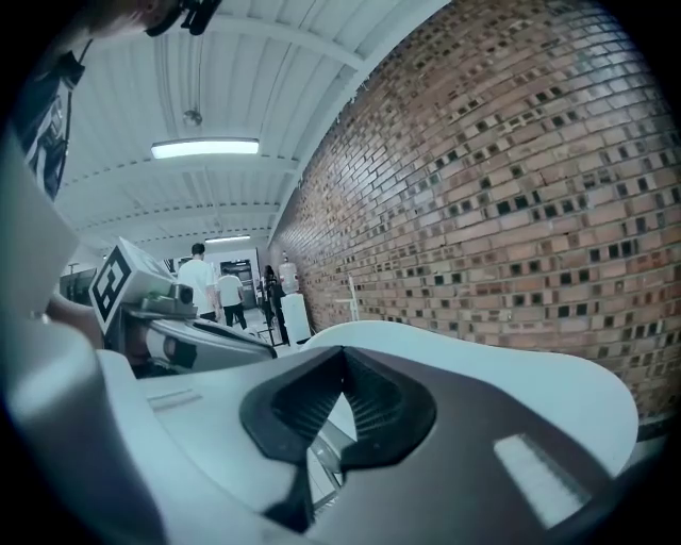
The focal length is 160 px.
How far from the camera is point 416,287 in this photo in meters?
0.84

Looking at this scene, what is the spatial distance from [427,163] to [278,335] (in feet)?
10.35

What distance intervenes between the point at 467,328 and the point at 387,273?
0.55m

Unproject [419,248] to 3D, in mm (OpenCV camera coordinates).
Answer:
(389, -108, 794)

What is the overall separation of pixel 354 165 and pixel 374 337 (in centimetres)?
122.2

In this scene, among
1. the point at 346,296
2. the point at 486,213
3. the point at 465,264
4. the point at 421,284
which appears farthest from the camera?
the point at 346,296

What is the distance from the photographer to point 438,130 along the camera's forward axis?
56.6 centimetres

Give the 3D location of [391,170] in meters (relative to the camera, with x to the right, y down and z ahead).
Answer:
(0.272, -0.584, 0.853)

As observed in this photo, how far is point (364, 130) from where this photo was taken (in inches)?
37.48

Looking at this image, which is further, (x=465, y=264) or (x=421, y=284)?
(x=421, y=284)

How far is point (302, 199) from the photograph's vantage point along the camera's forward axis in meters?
2.02

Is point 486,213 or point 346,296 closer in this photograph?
point 486,213

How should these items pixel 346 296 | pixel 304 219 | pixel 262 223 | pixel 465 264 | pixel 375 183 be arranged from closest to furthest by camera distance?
pixel 465 264 → pixel 375 183 → pixel 346 296 → pixel 304 219 → pixel 262 223

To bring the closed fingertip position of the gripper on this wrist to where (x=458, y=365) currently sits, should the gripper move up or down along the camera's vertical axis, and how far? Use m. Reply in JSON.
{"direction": "down", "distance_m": 0.386}

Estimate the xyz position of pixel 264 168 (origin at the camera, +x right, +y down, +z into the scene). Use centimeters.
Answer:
(-115.9, -144.5, 195.7)

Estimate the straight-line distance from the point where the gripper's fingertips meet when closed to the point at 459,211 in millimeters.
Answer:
768

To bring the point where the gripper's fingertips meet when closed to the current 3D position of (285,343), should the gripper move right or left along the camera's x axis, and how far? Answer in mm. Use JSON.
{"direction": "left", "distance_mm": 983}

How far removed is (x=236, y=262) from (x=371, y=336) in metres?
4.62

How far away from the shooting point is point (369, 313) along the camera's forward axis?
3.962 feet

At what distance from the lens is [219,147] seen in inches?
45.48

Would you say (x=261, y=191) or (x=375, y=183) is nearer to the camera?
(x=375, y=183)

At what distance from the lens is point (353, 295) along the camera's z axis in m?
1.09

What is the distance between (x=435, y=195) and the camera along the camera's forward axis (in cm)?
67.0

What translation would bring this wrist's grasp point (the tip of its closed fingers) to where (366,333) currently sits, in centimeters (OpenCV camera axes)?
(13.8, 34.1, 83.3)

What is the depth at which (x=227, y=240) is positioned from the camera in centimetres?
382.2

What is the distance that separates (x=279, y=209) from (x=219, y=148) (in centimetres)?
203.5

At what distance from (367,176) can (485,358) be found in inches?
48.30
